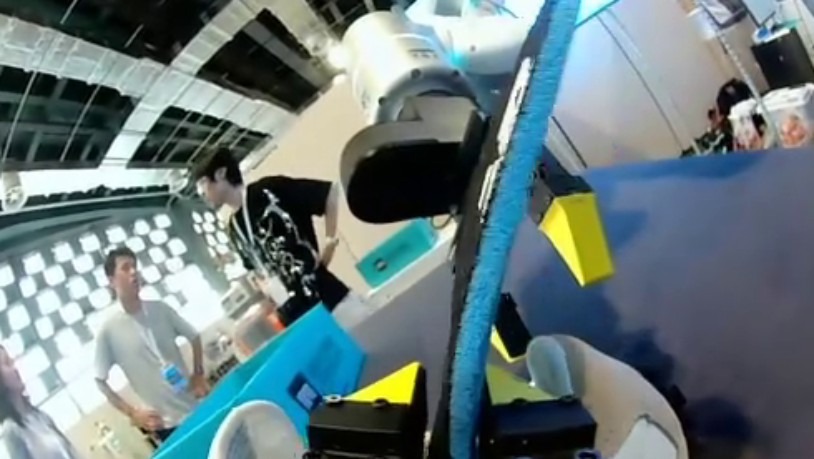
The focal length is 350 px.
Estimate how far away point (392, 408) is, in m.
0.084
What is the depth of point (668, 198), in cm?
39.7
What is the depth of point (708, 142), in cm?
200.6
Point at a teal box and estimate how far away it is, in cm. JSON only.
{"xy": [416, 238], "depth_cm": 178.0}
